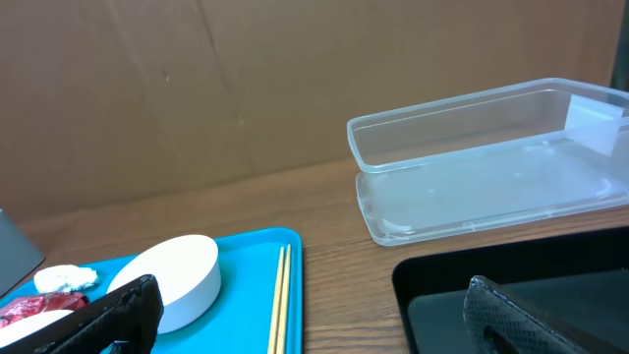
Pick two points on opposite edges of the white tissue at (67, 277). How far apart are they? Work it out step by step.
Real size ~ 8.6 cm
Endpoints: (33, 279), (96, 277)
Apparent size = sqrt((96 - 33)**2 + (279 - 277)**2) = 63 px
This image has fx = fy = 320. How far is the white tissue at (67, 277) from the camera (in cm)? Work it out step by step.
Depth = focal length * real size / apparent size = 320 * 8.6 / 63 = 43.7 cm
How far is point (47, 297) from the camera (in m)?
0.389
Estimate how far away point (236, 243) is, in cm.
43.8
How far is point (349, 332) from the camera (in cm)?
28.9
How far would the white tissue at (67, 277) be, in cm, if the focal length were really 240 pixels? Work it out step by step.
Depth = focal length * real size / apparent size = 240 * 8.6 / 63 = 32.8 cm
